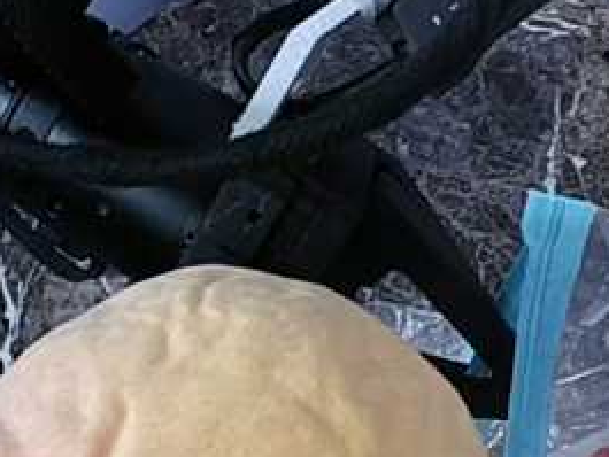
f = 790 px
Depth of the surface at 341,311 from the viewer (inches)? Close to 3.8 in.
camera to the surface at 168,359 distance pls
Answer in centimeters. Close to 8.5 cm.
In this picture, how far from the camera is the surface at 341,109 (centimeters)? 16.1 cm or so.
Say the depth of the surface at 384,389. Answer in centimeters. Depth: 9.0 cm.
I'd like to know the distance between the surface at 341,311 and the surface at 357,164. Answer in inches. approx 3.6 in
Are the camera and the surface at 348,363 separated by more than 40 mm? Yep
